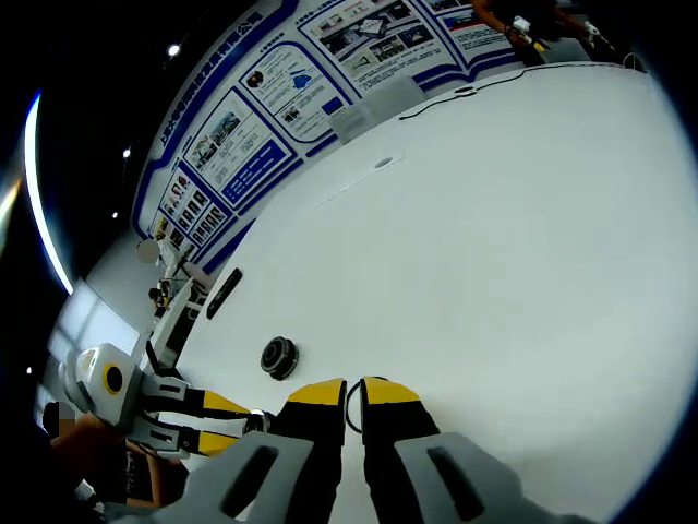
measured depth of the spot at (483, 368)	4.4 inches
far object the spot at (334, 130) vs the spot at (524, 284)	the spot at (334, 130)
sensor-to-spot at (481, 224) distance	7.2 inches
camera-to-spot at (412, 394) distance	3.3 inches
